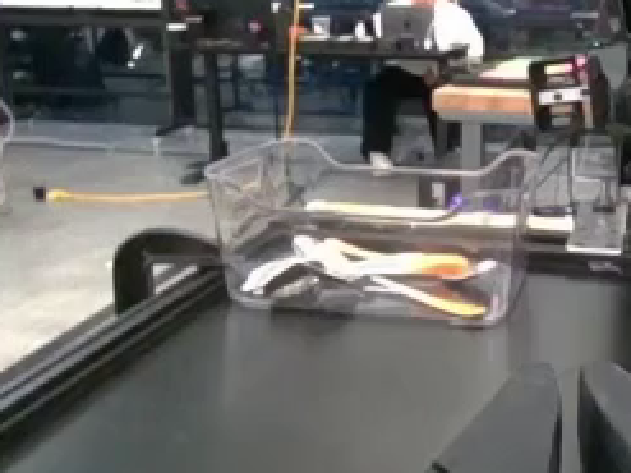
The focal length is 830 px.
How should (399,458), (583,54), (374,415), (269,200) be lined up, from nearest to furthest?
(399,458), (374,415), (583,54), (269,200)

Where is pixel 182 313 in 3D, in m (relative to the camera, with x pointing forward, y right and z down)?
(0.658, -0.096, 0.058)

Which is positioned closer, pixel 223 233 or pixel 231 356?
pixel 231 356

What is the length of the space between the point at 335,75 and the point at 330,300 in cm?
388.3

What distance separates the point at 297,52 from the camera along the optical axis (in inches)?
156.38

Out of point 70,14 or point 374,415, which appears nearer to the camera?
point 374,415

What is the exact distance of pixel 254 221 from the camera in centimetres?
69.9

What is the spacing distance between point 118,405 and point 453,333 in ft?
0.761

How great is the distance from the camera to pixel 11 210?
14.223 ft

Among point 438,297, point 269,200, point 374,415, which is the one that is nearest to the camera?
point 374,415

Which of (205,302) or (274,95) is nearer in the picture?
(205,302)

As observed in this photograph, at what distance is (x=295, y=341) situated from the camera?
609 mm

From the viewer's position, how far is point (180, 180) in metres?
4.617

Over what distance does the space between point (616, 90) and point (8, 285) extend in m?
3.086

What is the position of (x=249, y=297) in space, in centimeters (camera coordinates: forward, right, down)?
(68.3, -4.9, 4.9)

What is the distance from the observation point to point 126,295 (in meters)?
0.746

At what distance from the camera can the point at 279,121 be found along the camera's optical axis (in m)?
4.684

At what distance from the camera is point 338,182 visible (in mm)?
776

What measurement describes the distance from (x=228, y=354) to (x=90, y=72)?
16.268 feet

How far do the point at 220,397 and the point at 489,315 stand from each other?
0.210 m

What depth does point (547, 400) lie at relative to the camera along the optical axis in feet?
0.290

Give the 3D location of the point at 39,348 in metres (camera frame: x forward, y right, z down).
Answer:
(2.716, -0.811, 0.343)

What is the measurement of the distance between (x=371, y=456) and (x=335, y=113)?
13.624ft
